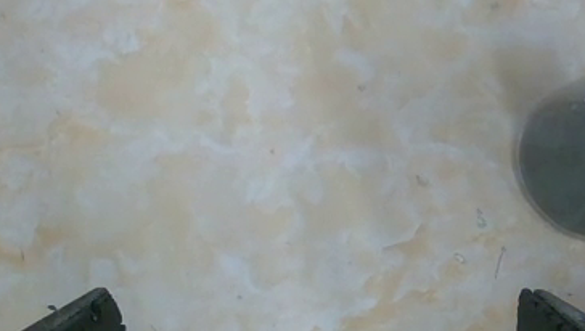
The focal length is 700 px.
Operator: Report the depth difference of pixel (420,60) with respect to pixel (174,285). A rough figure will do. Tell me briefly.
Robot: About 0.05 meters.
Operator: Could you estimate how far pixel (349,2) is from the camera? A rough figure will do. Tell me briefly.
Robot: Around 0.41 meters.
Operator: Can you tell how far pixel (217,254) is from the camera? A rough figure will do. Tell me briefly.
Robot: Looks like 0.36 meters.
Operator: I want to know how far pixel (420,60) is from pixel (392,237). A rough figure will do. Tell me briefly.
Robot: Straight line: 0.11 meters.
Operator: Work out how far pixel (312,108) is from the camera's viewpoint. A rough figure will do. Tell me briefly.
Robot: Maybe 0.39 meters.
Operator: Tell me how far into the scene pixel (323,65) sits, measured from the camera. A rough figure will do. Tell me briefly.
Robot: Estimated at 0.40 meters.
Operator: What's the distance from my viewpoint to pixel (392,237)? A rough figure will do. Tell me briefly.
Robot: 0.37 meters from the camera.
